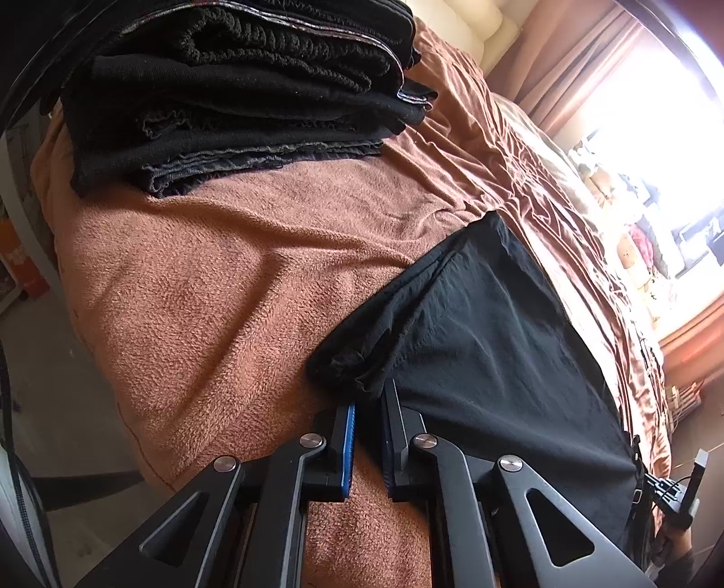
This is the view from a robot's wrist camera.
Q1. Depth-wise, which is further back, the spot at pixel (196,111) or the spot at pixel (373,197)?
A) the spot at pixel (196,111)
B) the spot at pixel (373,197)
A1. B

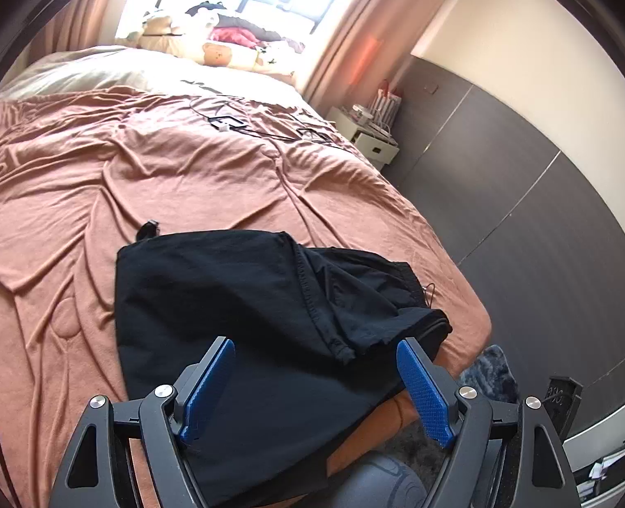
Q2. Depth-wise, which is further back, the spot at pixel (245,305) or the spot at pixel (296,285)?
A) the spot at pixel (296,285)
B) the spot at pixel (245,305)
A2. A

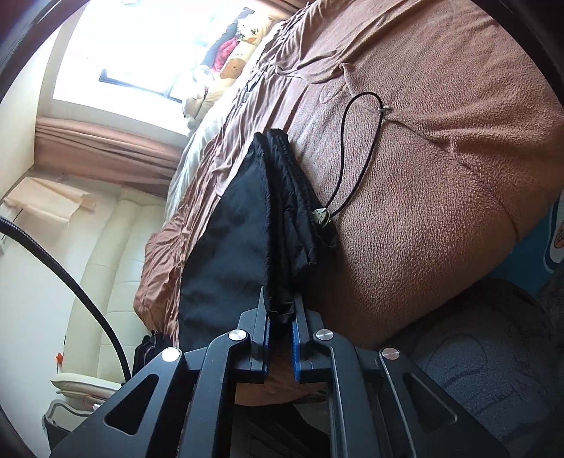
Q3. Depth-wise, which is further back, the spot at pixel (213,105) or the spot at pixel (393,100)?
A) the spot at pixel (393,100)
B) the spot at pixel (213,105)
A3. B

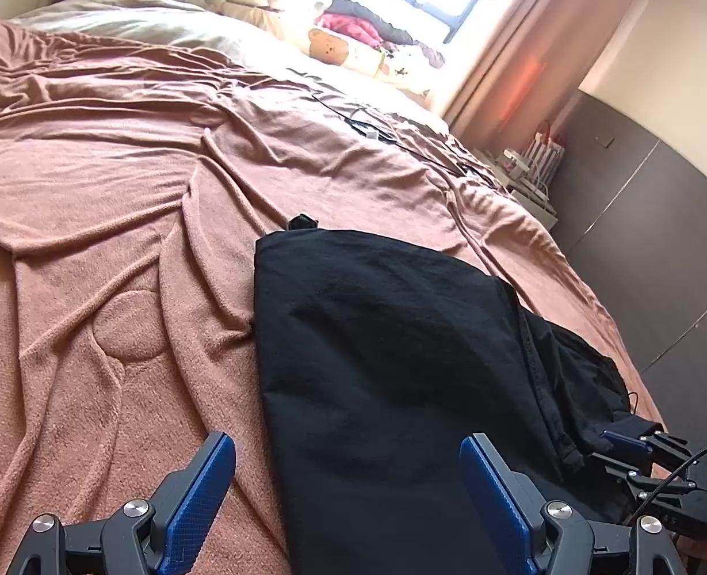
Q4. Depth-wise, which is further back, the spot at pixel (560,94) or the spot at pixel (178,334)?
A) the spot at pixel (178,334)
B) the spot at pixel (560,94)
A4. B

